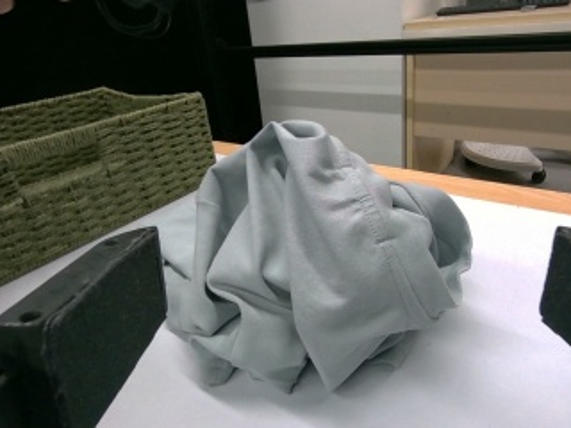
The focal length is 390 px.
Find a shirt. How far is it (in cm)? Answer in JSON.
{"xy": [314, 248], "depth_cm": 19.4}
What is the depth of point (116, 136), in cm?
42.0
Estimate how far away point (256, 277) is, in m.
0.205
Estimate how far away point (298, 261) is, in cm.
19.2
